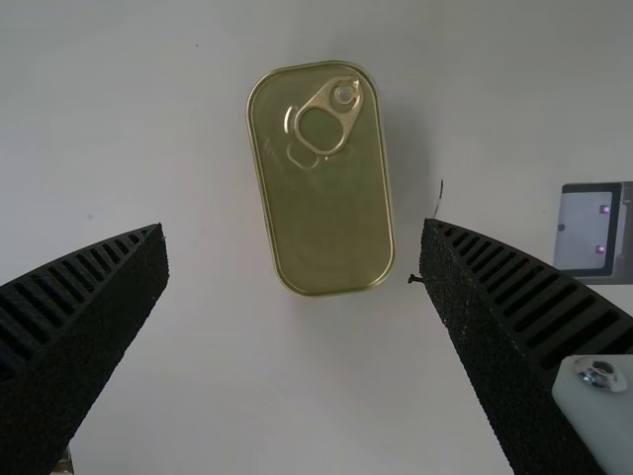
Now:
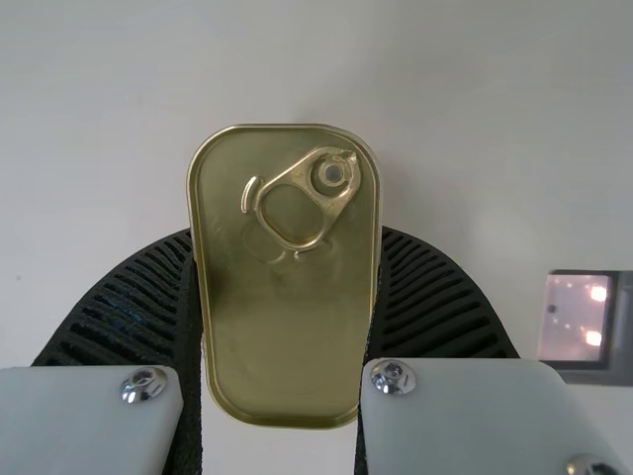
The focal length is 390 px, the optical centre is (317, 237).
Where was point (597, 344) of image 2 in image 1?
[603, 254]
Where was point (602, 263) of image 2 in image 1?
[605, 182]
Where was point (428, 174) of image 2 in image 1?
[453, 110]
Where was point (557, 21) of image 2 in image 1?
out of view
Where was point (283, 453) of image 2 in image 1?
[332, 369]
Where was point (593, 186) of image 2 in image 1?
[597, 113]
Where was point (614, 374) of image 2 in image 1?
[617, 277]
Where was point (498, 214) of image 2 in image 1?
[515, 142]
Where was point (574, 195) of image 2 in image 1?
[580, 122]
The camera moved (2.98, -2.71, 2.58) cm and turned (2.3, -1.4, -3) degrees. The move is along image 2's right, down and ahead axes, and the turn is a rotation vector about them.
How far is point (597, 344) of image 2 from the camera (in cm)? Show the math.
Same point in image 1: (603, 254)
Lens distortion: small
With the camera's turn undone = (603, 254) rotated by (-2.3, 1.4, 3) degrees = (617, 286)
Disparity in y = 286 − 344 = -58 px
Pixels from centre = 286 − 237 = 49 px
Depth = (focal length × move down − pixels from centre × move ahead) ÷ disparity = (390 × (-2.71) − 49 × 2.58) ÷ (-58) = (-1056.9 − 126.42) ÷ (-58) = -1183.32 ÷ (-58) = 20.4 cm
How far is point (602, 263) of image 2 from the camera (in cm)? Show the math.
Same point in image 1: (605, 182)
Lens distortion: small
With the camera's turn undone = (605, 182) rotated by (-2.3, 1.4, 3) degrees = (621, 213)
Disparity in y = 213 − 263 = -50 px
Pixels from centre = 213 − 237 = -24 px
Depth = (focal length × move down − pixels from centre × move ahead) ÷ disparity = (390 × (-2.71) − (-24) × 2.58) ÷ (-50) = (-1056.9 − (-61.92)) ÷ (-50) = -994.98 ÷ (-50) = 19.9 cm
